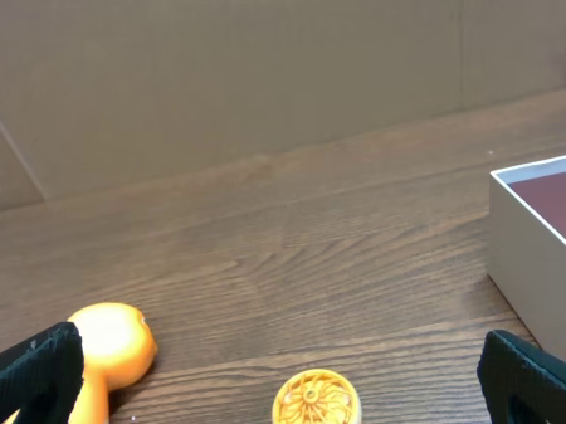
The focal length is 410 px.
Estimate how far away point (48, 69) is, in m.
0.546
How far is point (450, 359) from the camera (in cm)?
26.5
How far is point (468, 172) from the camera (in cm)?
44.6
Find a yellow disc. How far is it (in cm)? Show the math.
Location: (317, 396)
Edges: (276, 396), (357, 396)
Size in pixels = 357 − 276 = 81 px
Actual size ≈ 4.8 cm
Depth = focal length × actual size / size in pixels = 410 × 4.8 / 81 = 24.3 cm
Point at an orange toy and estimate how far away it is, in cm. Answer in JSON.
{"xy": [120, 347], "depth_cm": 27.9}
